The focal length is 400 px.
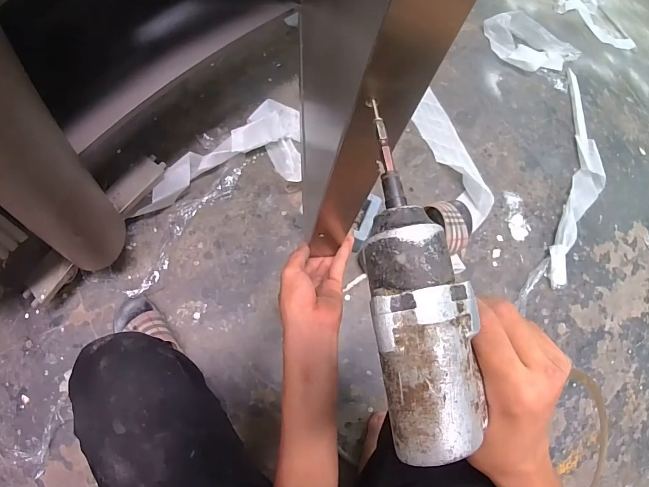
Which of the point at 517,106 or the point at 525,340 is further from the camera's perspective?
the point at 517,106

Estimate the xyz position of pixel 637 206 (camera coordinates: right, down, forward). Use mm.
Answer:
(999, -139, 984)

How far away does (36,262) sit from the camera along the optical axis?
25.36 inches

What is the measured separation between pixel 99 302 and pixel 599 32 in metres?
2.127

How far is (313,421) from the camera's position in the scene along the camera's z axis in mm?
364

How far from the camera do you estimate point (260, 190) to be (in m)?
0.779

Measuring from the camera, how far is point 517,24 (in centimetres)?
103.1

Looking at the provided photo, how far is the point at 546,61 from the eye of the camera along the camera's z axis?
41.71 inches

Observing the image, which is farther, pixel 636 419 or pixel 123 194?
pixel 636 419

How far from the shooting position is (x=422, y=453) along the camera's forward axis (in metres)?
0.163

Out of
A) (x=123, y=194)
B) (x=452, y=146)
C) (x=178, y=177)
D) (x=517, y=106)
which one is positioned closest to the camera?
(x=123, y=194)

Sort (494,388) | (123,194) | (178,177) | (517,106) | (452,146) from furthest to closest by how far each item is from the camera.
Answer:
(517,106)
(452,146)
(178,177)
(123,194)
(494,388)

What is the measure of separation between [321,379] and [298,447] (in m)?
0.074

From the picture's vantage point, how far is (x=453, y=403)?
164mm

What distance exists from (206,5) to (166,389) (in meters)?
0.679

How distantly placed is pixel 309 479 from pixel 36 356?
613 millimetres

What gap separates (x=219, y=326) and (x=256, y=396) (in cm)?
13.9

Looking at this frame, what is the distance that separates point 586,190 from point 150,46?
109.8 centimetres

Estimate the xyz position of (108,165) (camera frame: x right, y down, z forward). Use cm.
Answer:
(-46.4, -17.3, 75.6)

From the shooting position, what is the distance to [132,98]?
52.1cm

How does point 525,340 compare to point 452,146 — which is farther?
point 452,146

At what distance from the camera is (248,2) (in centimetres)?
64.5

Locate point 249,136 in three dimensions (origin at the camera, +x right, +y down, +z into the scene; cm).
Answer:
(-15.0, -21.5, 76.8)
